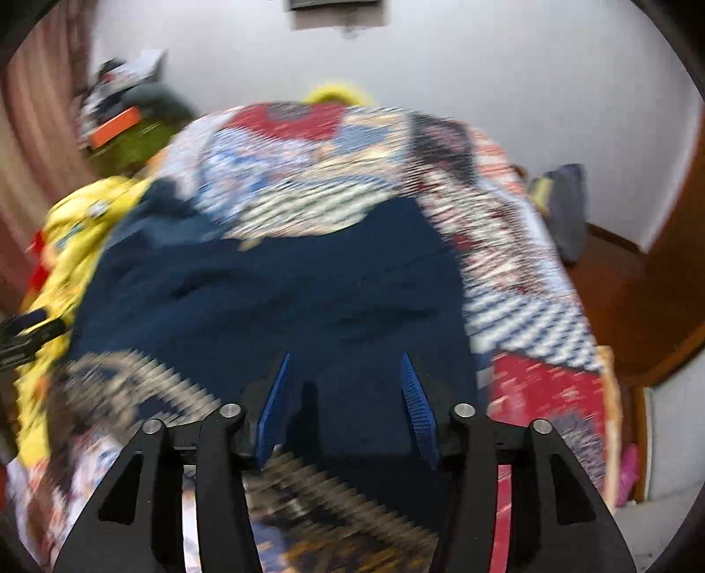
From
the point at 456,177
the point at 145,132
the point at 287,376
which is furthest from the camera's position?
the point at 145,132

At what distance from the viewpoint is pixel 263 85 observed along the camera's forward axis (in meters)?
1.016

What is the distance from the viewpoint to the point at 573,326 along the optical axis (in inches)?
9.03

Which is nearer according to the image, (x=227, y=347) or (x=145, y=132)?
(x=227, y=347)

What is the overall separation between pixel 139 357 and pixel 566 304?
0.443 metres

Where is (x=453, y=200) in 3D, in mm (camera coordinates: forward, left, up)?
(379, -169, 140)

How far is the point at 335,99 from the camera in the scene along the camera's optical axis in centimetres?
103.0

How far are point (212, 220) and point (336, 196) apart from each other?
222 mm

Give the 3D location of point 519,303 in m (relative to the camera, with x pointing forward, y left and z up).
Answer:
(0.260, -0.198, -0.014)

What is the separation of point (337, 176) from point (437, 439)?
0.380 meters

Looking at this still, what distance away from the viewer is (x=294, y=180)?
40.3 cm

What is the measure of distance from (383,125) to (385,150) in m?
0.124

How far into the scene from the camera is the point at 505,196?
40.7 cm

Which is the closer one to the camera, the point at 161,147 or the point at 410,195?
the point at 410,195

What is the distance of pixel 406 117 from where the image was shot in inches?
18.61

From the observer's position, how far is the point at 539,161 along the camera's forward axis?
38.22 inches

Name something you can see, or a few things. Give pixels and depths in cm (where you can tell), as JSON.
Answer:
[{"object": "wooden door", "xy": [661, 282]}, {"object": "patchwork quilt", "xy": [309, 168], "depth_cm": 42.7}]

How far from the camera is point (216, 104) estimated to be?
111.3cm
